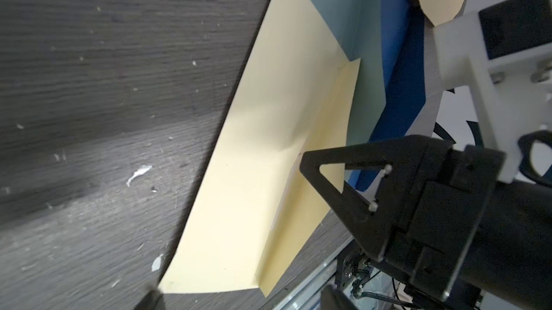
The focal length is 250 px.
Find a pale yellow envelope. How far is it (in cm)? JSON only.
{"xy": [259, 211], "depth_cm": 20.5}
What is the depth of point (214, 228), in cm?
17.7
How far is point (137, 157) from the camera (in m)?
0.130
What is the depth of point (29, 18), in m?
0.090
